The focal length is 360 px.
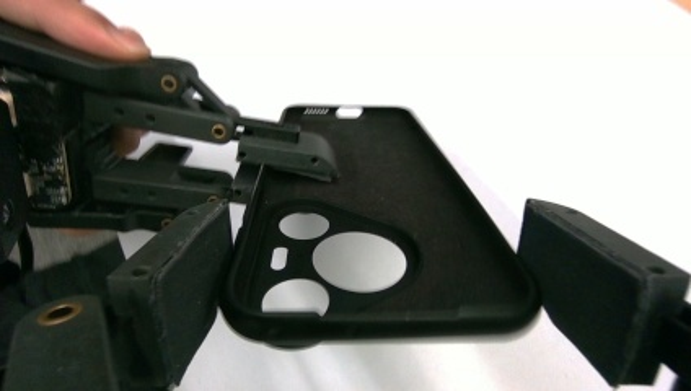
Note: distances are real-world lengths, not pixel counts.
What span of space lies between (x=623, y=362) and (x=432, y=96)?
24.9 cm

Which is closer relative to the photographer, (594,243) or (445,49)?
(594,243)

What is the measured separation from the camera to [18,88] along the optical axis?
10.9 cm

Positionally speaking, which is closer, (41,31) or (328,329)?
(328,329)

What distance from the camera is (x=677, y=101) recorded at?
0.909 ft

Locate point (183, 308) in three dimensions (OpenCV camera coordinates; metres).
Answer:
(-0.030, 0.021, 0.065)

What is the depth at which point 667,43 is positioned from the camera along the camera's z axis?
30.3 centimetres

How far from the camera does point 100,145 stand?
0.140 m

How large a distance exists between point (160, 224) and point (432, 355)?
0.535 feet

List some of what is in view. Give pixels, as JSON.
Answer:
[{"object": "phone case", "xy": [383, 237]}]

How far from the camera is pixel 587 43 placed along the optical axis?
30.5 centimetres

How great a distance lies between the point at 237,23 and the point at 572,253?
1.108ft

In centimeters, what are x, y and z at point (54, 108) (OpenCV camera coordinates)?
(-9.3, -2.8, 11.3)

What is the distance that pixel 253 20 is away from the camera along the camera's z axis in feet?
1.070

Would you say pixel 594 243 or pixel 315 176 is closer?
pixel 594 243

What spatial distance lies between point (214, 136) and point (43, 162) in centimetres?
5.8

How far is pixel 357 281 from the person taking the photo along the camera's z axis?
0.225 meters

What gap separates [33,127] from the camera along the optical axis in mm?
116
